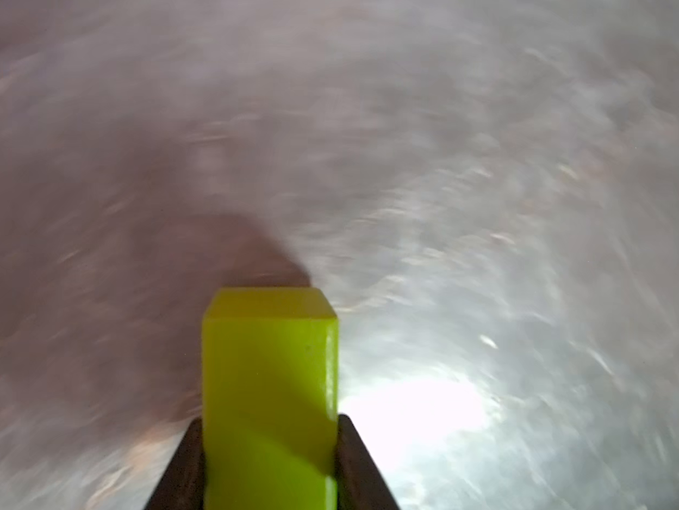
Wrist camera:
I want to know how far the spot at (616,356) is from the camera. 13.8 cm
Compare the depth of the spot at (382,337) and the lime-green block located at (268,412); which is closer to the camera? the lime-green block located at (268,412)
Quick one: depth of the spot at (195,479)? 7.4 cm
